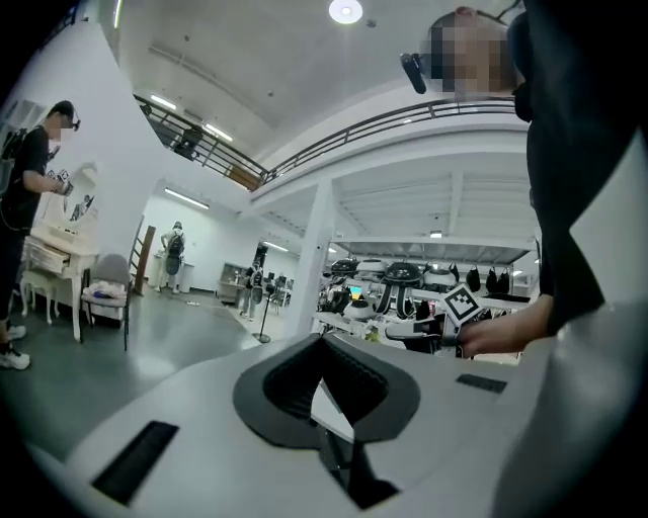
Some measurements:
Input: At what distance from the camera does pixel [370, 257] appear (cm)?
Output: I'd say 189.4 cm.
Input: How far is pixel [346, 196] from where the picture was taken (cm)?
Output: Estimated at 245.1 cm.
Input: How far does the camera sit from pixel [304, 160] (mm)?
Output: About 2830 mm.
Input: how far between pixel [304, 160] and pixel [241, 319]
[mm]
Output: ~3835 mm
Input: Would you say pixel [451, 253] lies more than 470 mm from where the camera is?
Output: Yes
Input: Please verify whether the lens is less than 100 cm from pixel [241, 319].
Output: No
